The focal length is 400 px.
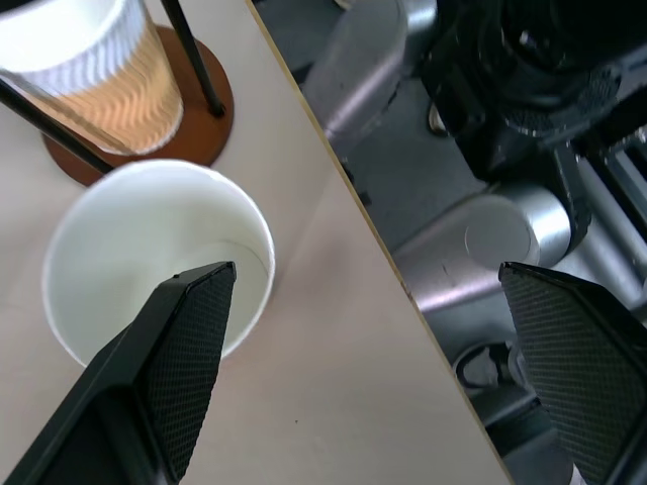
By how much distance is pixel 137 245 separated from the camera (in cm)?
16.6

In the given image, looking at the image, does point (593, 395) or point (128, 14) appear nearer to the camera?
point (593, 395)

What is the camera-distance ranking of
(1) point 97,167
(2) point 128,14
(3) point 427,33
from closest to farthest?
(2) point 128,14 → (1) point 97,167 → (3) point 427,33

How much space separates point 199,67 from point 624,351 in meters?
0.186

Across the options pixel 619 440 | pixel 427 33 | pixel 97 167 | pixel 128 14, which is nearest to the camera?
pixel 619 440

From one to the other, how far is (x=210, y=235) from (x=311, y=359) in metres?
0.083

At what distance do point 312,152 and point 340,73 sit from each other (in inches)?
7.99

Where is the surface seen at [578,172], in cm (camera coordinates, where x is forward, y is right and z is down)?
(31.3, 20.1, -5.8)

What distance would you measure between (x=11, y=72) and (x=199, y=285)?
0.115 m

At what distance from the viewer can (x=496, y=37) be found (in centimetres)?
24.7

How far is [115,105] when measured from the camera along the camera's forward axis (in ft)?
0.543

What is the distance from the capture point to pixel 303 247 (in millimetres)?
221

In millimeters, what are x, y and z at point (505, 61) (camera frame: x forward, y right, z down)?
(246, 112, -115)

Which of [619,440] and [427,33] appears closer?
[619,440]

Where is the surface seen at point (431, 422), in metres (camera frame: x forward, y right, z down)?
(0.210, 0.056, 0.094)

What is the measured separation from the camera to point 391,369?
0.701ft

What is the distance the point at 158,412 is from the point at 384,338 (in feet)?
0.546

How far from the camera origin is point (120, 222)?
149 millimetres

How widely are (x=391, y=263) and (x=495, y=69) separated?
0.149m

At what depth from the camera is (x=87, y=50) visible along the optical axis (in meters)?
0.131

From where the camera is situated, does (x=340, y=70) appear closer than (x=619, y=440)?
No

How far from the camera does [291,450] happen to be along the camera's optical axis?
0.205 meters

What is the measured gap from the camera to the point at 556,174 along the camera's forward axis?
0.306m
